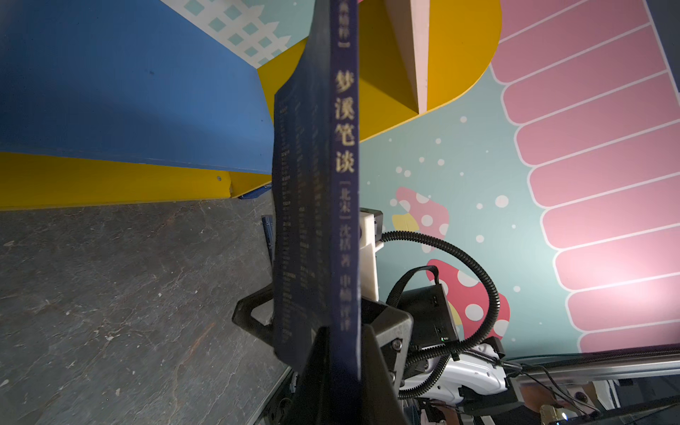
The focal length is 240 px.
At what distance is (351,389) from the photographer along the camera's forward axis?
0.065 m

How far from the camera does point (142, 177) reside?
0.341 metres

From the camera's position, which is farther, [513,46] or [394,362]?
[513,46]

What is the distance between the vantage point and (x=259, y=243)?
53.7cm

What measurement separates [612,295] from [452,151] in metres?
0.492

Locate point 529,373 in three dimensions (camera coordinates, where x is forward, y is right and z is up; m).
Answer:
(0.613, 0.481, -0.405)

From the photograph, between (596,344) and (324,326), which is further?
(596,344)

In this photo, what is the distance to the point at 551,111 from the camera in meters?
0.576

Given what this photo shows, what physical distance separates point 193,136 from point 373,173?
0.524m

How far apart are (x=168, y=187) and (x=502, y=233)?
74.7 cm

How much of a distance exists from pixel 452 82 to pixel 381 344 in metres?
0.345

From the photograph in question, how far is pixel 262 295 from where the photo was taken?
190 millimetres

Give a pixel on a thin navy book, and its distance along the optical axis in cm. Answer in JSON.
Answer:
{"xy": [346, 147], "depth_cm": 6.2}

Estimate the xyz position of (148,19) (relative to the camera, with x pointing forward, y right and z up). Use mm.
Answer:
(265, -218, 196)

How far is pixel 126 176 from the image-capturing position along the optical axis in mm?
321

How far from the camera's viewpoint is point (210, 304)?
1.274 feet

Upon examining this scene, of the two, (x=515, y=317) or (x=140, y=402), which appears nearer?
(x=140, y=402)

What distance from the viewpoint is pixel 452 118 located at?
0.647 meters
